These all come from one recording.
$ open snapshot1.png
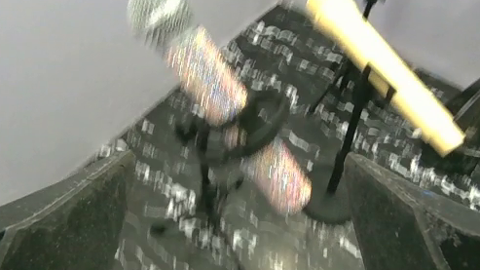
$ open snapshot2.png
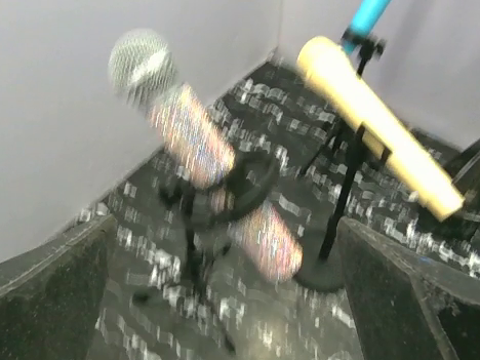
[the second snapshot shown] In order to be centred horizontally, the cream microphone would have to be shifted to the left.
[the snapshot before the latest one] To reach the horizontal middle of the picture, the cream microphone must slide left.
